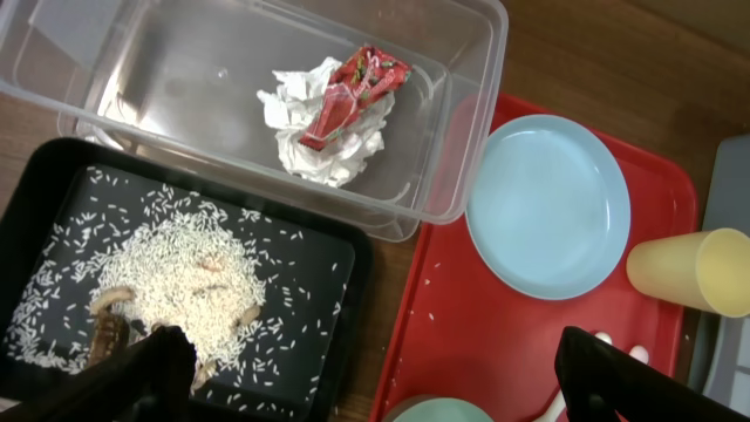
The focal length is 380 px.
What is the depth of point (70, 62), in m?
0.288
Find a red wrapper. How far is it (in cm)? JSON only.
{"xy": [373, 74], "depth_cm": 34.5}
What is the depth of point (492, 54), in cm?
29.7
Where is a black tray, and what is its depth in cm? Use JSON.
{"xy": [316, 242], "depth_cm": 34.4}
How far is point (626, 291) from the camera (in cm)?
40.2
